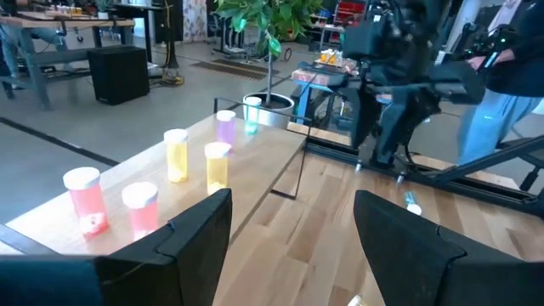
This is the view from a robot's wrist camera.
To push the pink bottle at (82,178) closer to the yellow bottle at (176,135), which way in the camera image should the gripper shove it, left or right?
right
Looking at this photo, which side of the yellow bottle at (176,135) holds the pink bottle at (82,178), left or right?
left
